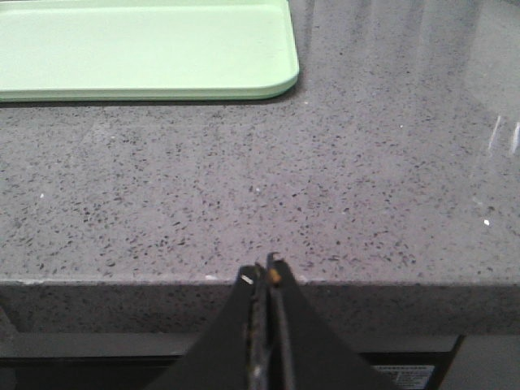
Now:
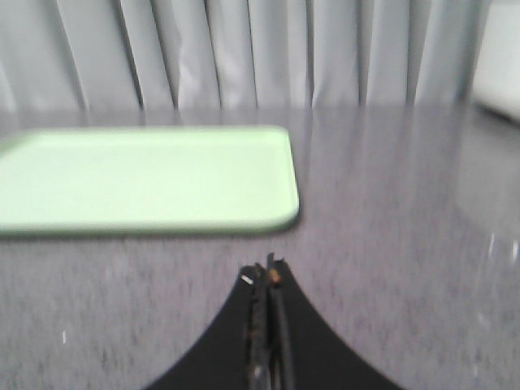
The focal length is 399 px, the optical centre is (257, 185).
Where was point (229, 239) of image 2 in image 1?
[222, 106]
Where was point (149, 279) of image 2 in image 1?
[135, 143]
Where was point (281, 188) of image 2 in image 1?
[280, 55]
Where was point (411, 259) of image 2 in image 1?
[420, 122]
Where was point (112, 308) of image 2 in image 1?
[97, 169]
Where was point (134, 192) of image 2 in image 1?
[116, 61]
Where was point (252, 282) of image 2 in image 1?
on the gripper
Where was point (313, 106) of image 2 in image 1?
out of view
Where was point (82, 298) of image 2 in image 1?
[64, 161]
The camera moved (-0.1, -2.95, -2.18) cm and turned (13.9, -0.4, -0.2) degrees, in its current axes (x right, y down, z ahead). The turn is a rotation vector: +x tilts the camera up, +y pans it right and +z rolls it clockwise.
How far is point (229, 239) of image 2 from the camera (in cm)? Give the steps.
In image 1: (222, 106)
Lens distortion: small
With the camera's turn undone = (222, 106) rotated by (-13.9, 0.4, 0.2) degrees = (226, 204)
Shift in y = 204 - 239 = -35 px
Pixels from centre = 204 - 185 = 19 px
Depth = (focal length * move down - pixels from centre * move ahead) / shift = (399 * (-2.95) - 19 * (-2.18)) / (-35) = (-1177.05 - (-41.42)) / (-35) = -1135.63 / (-35) = 32.4 cm
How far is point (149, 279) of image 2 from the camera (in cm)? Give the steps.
In image 1: (135, 143)
Lens distortion: small
With the camera's turn undone = (135, 143) rotated by (-13.9, 0.4, 0.2) degrees = (138, 240)
Shift in y = 240 - 279 = -39 px
Pixels from centre = 240 - 185 = 55 px
Depth = (focal length * move down - pixels from centre * move ahead) / shift = (399 * (-2.95) - 55 * (-2.18)) / (-39) = (-1177.05 - (-119.9)) / (-39) = -1057.15 / (-39) = 27.1 cm
